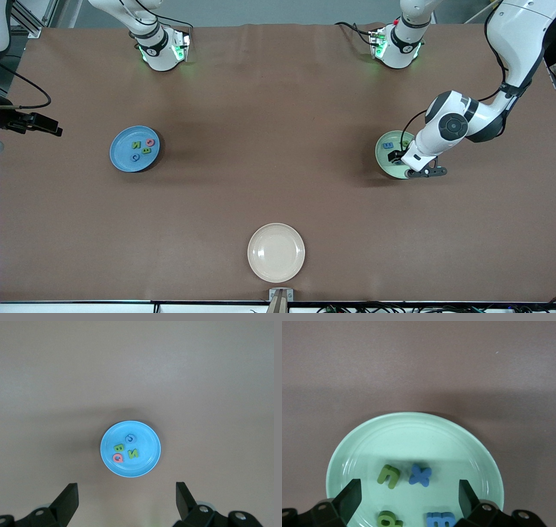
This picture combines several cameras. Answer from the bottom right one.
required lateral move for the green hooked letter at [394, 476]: Left.
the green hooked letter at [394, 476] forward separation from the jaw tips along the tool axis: 3.4cm.
